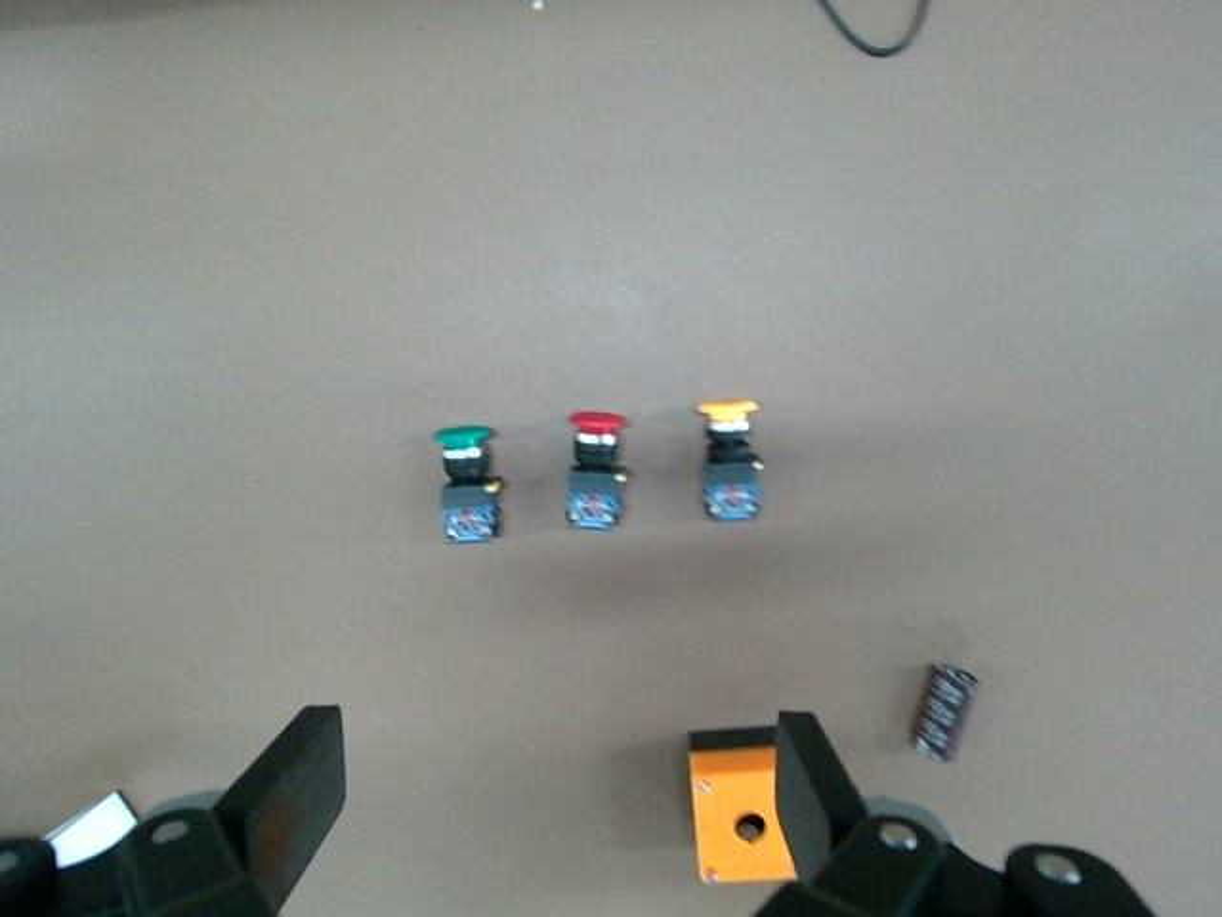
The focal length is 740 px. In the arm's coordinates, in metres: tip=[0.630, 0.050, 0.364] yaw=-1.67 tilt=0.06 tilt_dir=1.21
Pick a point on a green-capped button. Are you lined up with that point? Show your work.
Green-capped button: at (463, 486)
Spot straight below the gripper: (627, 494)
Offset right in the image ≈ -0.110 m
Offset up in the image ≈ 0.009 m
Image right, in the arm's axes = (cos(yaw), sin(yaw)) = (cos(-1.67), sin(-1.67)) = (-0.099, -0.995)
Image up, in the arm's axes = (-sin(yaw), cos(yaw)) = (0.995, -0.099)
Move = offset right × image right + offset up × image up = -0.110 × (-0.099, -0.995) + 0.009 × (0.995, -0.099) = (0.020, 0.109) m
Goal = tip + move = (0.630, 0.050) + (0.020, 0.109) = (0.650, 0.159) m
Distance to move = √(0.020² + 0.109²) = 0.111 m
Lined up (within 0.02 m)? 0.111 ≥ 0.02, so no
